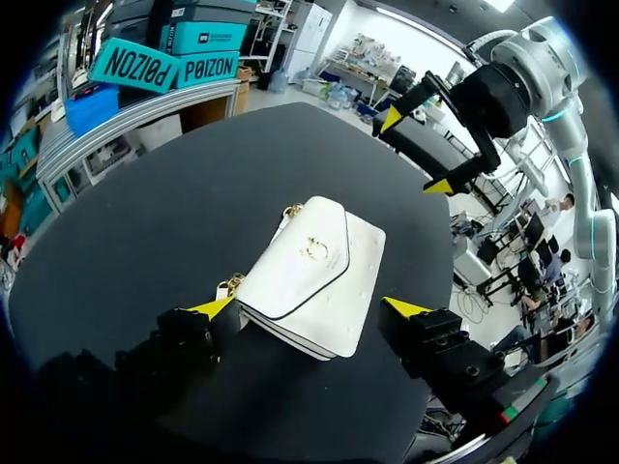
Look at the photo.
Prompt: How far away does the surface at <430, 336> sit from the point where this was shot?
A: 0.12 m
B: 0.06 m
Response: B

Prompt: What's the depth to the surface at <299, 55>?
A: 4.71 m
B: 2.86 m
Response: B

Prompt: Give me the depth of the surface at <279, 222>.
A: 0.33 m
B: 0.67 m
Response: A

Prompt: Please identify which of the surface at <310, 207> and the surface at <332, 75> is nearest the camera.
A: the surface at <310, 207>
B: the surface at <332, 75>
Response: A

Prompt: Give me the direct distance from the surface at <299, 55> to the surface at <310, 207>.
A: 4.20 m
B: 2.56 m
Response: A

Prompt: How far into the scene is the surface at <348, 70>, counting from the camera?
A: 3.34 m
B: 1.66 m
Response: A

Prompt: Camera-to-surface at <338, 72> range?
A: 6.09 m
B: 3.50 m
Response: B

